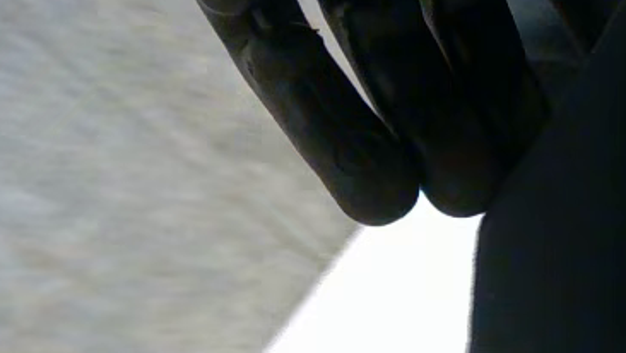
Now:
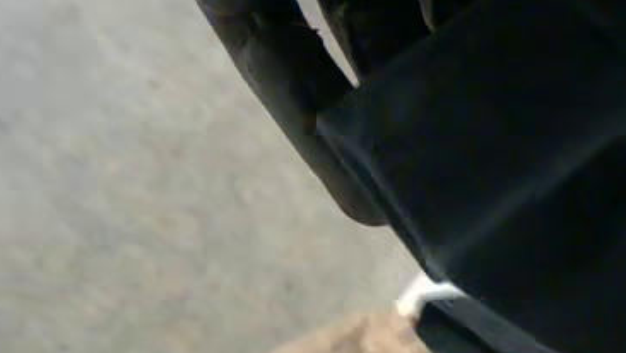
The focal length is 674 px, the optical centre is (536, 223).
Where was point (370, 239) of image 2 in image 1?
[149, 340]
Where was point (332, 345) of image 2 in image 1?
out of view
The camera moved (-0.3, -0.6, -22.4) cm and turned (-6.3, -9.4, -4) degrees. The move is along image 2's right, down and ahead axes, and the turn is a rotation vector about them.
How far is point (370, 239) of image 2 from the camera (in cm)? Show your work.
Same point in image 1: (149, 340)
Lens distortion: small
Corrected for the turn = (149, 340) rotated by (6.3, 9.4, 4) degrees = (284, 238)
Parallax in x = 284 − 370 = -86 px
Pixels from centre = 284 − 536 = -252 px
Depth = (focal length × move right − pixels from centre × move ahead) ÷ parallax = (674 × (-0.3) − (-252) × (-22.4)) ÷ (-86) = (-202.2 − 5644.8) ÷ (-86) = -5847 ÷ (-86) = 68.0 cm
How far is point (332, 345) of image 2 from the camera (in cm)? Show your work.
Same point in image 1: out of view, so can't triangulate
Estimated depth ≈ 54.7 cm
